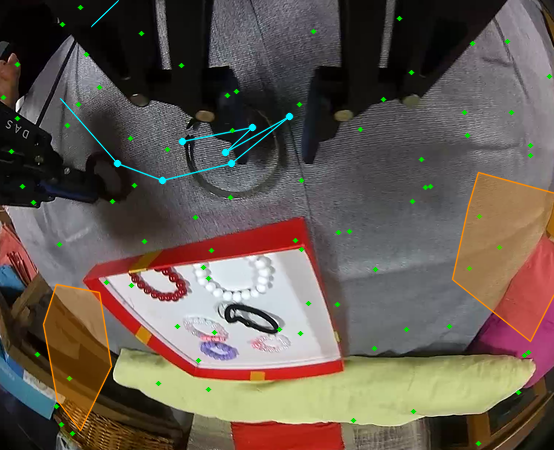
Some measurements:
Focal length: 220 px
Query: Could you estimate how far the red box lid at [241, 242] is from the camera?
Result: 15.0 centimeters
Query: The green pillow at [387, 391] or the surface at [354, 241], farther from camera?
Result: the green pillow at [387, 391]
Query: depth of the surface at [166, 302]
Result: 22.5 centimeters
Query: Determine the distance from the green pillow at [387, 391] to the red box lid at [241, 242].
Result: 31.8 centimeters
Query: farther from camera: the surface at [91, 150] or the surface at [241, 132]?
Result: the surface at [91, 150]
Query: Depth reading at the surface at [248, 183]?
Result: 14.2 centimeters
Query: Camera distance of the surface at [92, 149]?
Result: 12.7 centimeters
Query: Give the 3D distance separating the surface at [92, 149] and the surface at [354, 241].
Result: 22.6 centimeters
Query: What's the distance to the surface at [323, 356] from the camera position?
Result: 28.7 centimeters
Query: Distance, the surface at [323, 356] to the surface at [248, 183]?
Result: 28.1 centimeters
